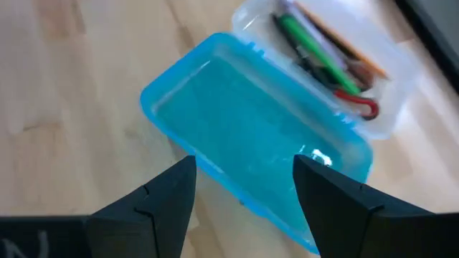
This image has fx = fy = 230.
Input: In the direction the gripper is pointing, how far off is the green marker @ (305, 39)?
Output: 8.4in.
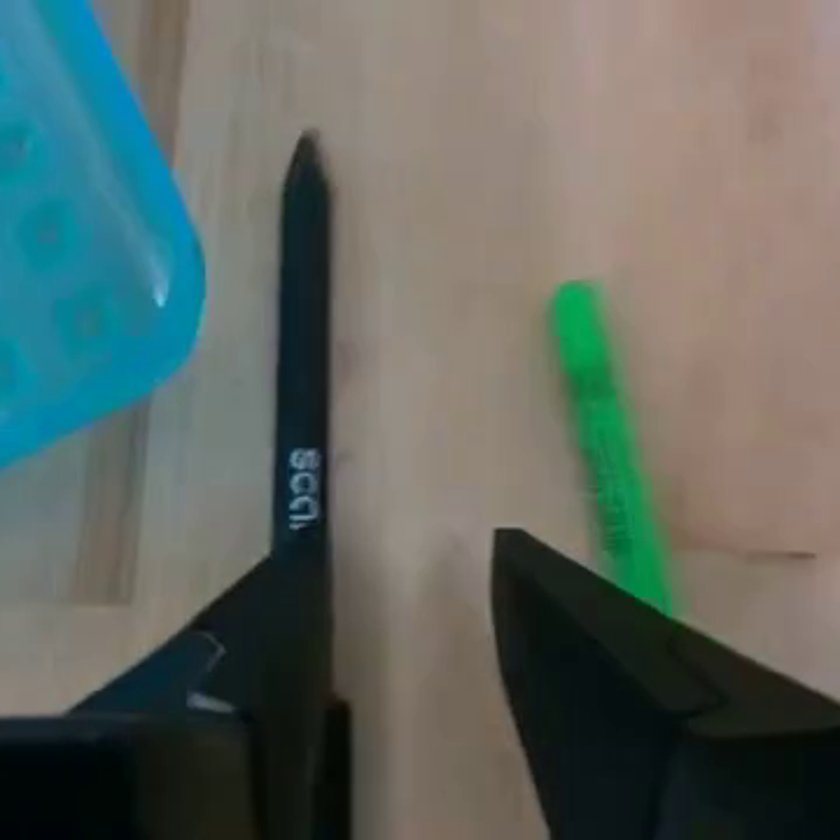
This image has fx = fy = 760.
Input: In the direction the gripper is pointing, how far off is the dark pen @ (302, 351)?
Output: 1.6in.
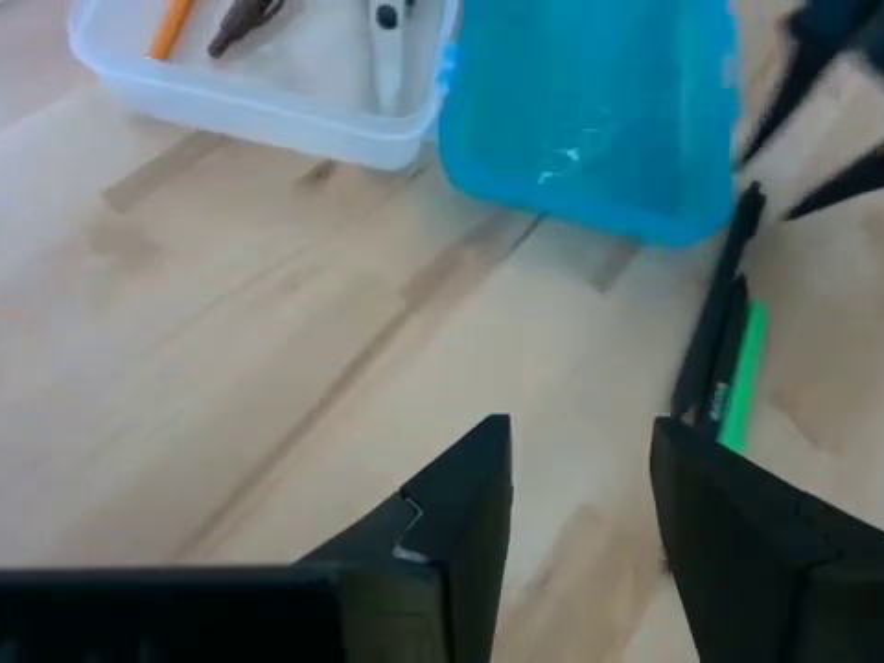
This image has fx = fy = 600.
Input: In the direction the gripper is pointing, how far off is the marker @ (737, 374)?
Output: 5.9in.
